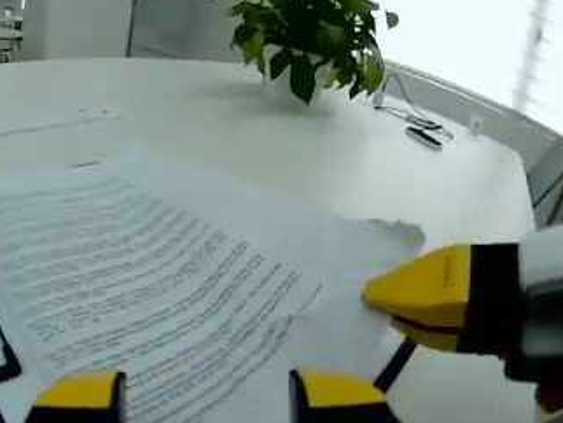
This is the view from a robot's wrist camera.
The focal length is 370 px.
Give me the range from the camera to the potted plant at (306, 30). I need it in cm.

Its depth is about 70.2 centimeters.

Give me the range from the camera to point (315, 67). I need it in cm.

Its depth is about 73.0 centimeters.

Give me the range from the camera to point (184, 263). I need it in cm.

Its depth is about 22.2 centimeters.

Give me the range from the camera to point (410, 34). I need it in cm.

Its depth is about 210.3 centimeters.

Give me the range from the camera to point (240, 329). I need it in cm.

Its depth is about 18.4 centimeters.

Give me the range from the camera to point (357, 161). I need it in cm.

Its depth is about 54.7 centimeters.

